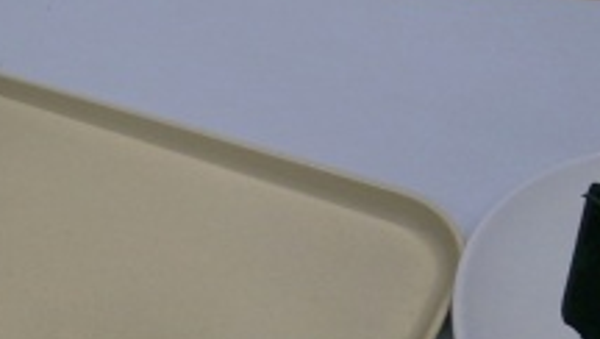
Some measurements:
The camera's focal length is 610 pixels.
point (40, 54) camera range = 42 centimeters
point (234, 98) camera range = 35 centimeters
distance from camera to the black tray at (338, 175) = not in frame
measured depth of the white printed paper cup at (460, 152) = white printed paper cup not visible
